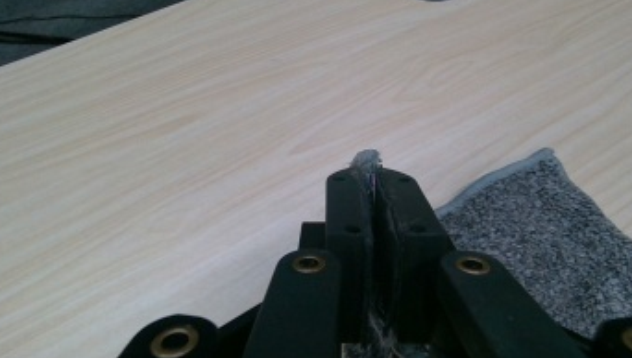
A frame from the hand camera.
How distant is the cloth at (570, 238) from the point at (154, 4)?

~1507 millimetres

Checking: how far is the cloth at (570, 238) from my camera right now?

It's roughly 186 millimetres from the lens.

For the point at (196, 294) and the point at (407, 261), whose distance to the camera is larger?

Farther: the point at (196, 294)

Depth estimate for the point at (121, 6), please.

The camera is 1389 millimetres from the point at (121, 6).

What's the z-distance of the point at (339, 233) from the camera?

About 82 millimetres from the camera.

